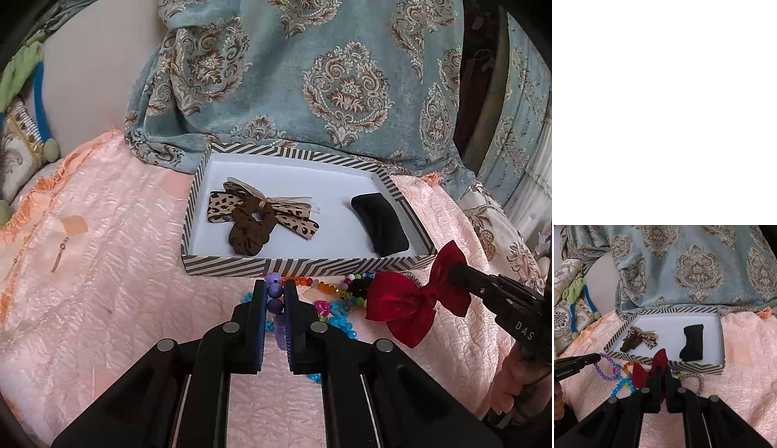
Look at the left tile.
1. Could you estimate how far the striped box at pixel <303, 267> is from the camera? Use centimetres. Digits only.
20.4
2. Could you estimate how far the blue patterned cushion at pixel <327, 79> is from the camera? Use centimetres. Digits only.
34.8
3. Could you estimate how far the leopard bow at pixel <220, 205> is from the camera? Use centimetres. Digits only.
26.1
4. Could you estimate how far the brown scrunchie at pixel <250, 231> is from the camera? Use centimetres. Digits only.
23.5
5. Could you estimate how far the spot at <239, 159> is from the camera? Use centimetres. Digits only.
34.7
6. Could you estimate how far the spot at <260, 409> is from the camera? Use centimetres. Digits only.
12.2
